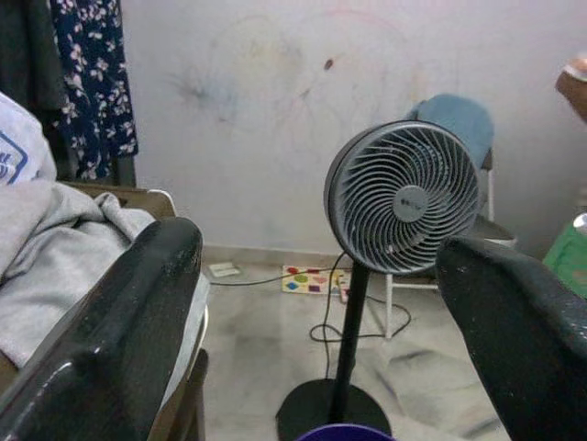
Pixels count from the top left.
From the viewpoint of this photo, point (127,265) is 0.070 metres away.
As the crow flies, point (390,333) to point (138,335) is 1.309 metres.
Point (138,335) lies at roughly 0.062 metres from the camera.
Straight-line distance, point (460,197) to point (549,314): 0.607 metres.
